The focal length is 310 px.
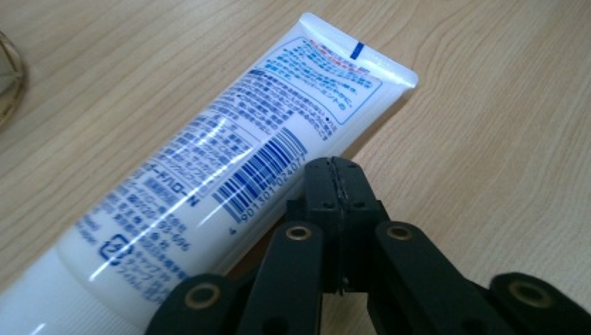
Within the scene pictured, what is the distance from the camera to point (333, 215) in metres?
0.076

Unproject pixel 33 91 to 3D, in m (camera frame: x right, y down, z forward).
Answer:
(-0.116, -0.034, 0.136)

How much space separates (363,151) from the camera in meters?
0.126

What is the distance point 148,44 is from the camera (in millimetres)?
147

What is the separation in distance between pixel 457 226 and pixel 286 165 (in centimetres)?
6.9

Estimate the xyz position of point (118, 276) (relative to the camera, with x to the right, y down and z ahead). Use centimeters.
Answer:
(-5.0, 3.1, 8.7)

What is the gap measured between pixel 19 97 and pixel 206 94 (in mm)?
81

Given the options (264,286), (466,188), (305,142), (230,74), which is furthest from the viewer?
(230,74)

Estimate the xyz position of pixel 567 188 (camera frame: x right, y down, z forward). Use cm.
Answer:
(10.8, 0.8, 12.0)

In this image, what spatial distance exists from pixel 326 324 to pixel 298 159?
2.16 inches

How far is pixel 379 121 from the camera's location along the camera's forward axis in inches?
5.15

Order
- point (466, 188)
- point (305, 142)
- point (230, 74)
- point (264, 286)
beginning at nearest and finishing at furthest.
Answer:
point (264, 286) < point (305, 142) < point (466, 188) < point (230, 74)

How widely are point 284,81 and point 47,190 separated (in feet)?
0.331

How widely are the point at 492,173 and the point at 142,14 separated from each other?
17.8 centimetres

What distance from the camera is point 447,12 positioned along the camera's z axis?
15.7 centimetres

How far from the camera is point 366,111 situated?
0.399 ft

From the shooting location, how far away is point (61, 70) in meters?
0.141

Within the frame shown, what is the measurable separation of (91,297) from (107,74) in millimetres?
100

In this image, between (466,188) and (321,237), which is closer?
(321,237)

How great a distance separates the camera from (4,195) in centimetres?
11.8

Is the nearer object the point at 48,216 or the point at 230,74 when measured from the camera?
the point at 48,216

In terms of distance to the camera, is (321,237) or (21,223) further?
(21,223)

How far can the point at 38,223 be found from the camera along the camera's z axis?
114 millimetres
